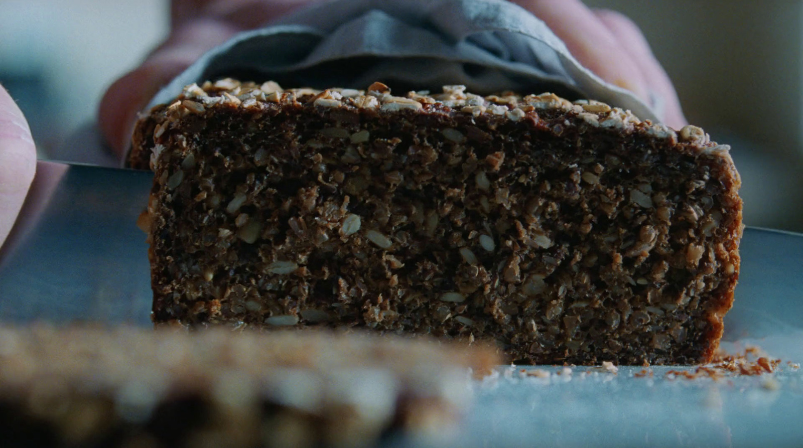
Range to the loaf of seeded bread at <443, 218>?

The estimated depth of the loaf of seeded bread at <443, 218> from the camera is 0.196m.

Measure the straight-line distance from the loaf of seeded bread at <443, 218> to the surface at <371, 255>.

In the real scene, the loaf of seeded bread at <443, 218> and the surface at <371, 255> are separated by 0.014m, point to point.

For the surface at <221, 159> and the surface at <781, 293>, whose distance to the camera is larger?

As for the surface at <221, 159> and the surface at <781, 293>, the farther away is the surface at <781, 293>.

What's the as-the-crow-flies distance from the surface at <225, 170> to the surface at <781, 293>?

The 3D distance between the surface at <225, 170> and the surface at <781, 293> comes to 0.125m.

Looking at this photo, what's the depth of the surface at <225, 170>?

Looking through the camera, the surface at <225, 170> is about 0.190m away.

Can you tell how far the surface at <371, 255> is from the camera?

The surface at <371, 255> sits 0.197m from the camera.

